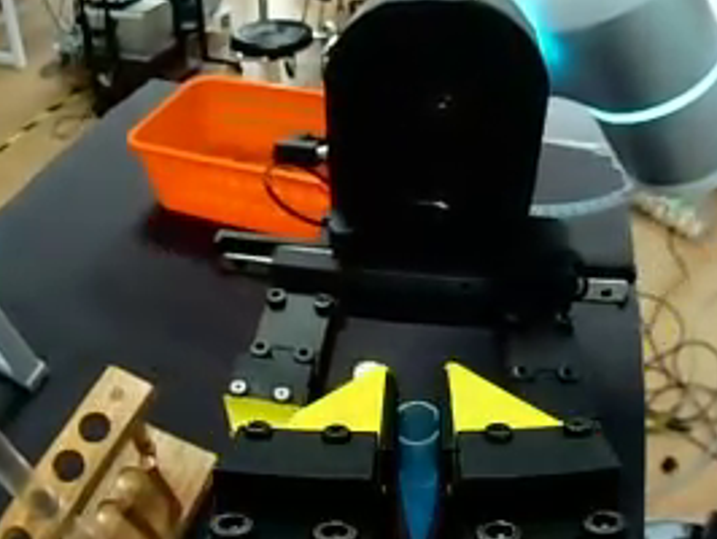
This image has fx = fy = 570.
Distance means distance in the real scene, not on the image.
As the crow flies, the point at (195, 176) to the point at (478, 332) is 297 mm.
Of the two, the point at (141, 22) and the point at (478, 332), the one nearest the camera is the point at (478, 332).
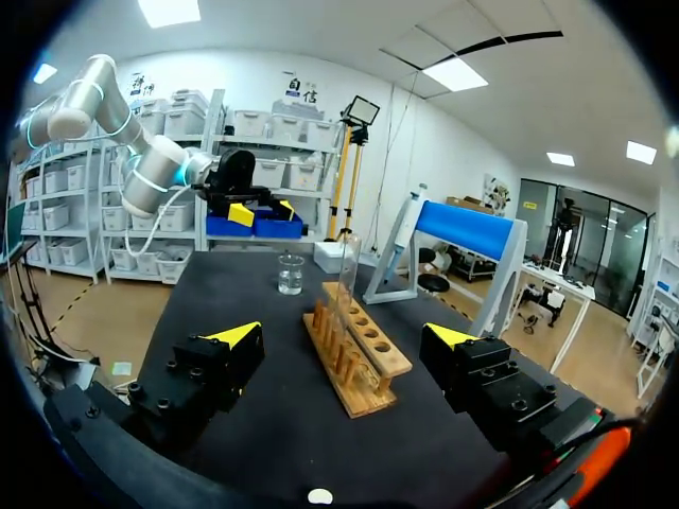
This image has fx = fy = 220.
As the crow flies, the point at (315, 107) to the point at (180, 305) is 2469 mm.
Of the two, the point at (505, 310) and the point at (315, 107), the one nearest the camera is the point at (505, 310).
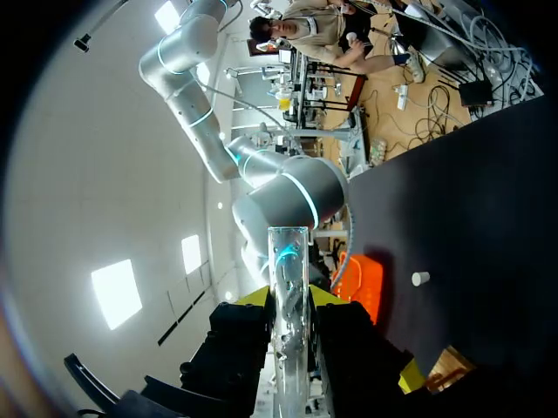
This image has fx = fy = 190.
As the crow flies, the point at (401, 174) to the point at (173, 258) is 2872 mm.
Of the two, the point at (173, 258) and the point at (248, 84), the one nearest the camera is the point at (173, 258).
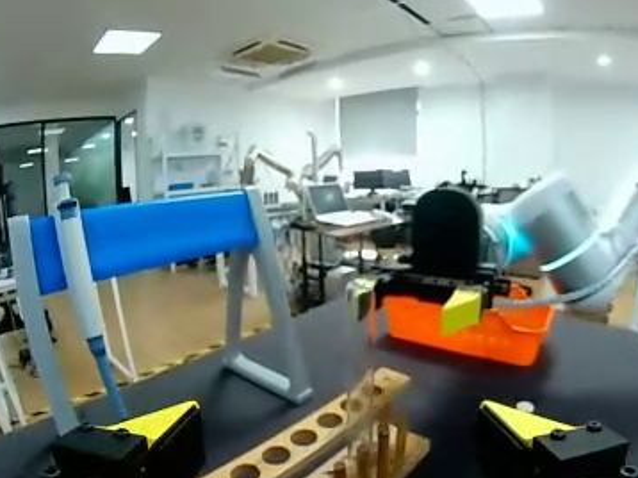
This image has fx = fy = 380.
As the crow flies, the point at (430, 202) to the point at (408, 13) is 3444 mm.
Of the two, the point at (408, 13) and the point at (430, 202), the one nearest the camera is the point at (430, 202).
